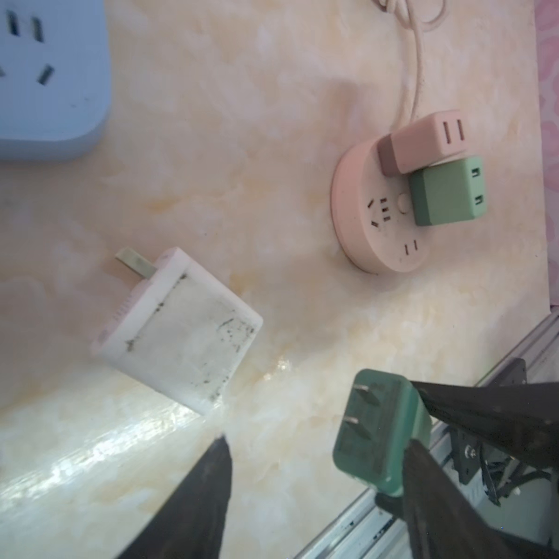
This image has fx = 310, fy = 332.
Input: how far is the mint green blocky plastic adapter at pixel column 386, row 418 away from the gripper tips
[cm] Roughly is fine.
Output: 3 centimeters
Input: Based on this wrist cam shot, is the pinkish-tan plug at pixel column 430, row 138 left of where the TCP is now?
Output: Nope
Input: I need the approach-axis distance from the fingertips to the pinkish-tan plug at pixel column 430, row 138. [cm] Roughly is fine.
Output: 14 centimeters
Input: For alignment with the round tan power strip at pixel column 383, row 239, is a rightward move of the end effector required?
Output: Yep
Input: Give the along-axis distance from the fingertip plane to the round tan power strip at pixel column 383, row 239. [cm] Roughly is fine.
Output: 15 centimeters
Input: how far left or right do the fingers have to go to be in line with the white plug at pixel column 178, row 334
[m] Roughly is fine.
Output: 0.06 meters left
